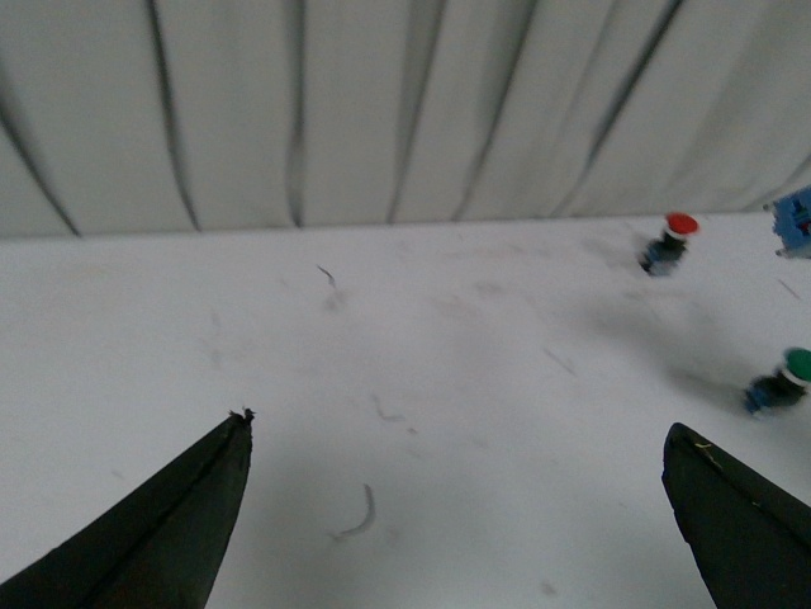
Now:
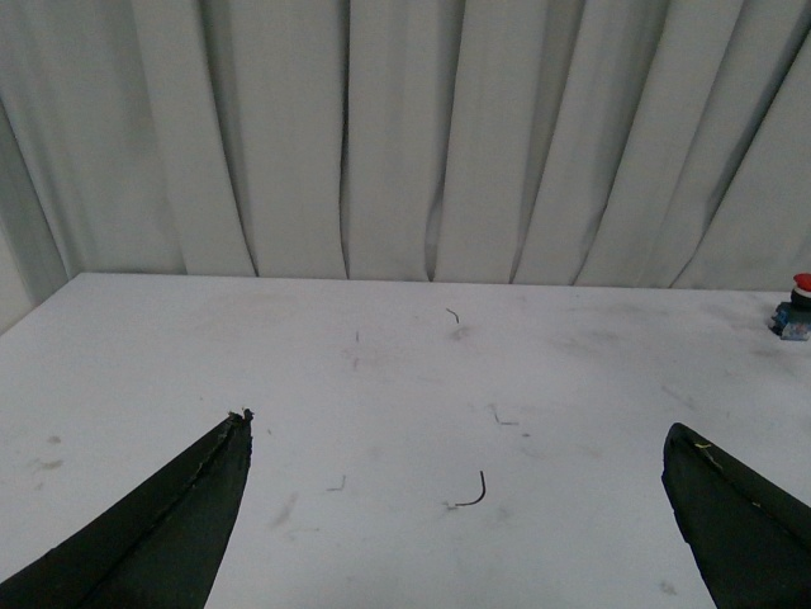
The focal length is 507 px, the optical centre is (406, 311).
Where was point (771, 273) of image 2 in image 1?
[644, 200]
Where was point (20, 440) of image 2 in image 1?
out of view
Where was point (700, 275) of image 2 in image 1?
[580, 206]
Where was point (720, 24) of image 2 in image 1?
out of view
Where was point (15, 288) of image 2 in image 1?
out of view
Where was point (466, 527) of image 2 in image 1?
[355, 560]
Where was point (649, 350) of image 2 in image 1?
[531, 303]
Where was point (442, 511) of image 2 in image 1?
[328, 546]
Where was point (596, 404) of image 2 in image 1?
[481, 379]
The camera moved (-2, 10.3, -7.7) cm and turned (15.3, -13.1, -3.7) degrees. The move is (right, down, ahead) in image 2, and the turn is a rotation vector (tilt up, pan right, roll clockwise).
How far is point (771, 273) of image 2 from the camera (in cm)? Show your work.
Same point in image 1: (644, 200)
Lens distortion: small
Without the rotation = (644, 200) rotated by (-15.3, 13.1, 3.7) degrees = (802, 353)
Shift in y = 353 − 273 = 80 px
Pixels from centre = 353 − 311 = 42 px
Depth = (focal length × move down − pixels from centre × move ahead) / shift = (507 × 10.3 − 42 × (-7.7)) / 80 = (5222.1 − (-323.4)) / 80 = 5545.5 / 80 = 69.3 cm
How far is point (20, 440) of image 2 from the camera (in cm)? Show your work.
Same point in image 1: out of view, so can't triangulate
Depth by eye ≈ 43.0 cm
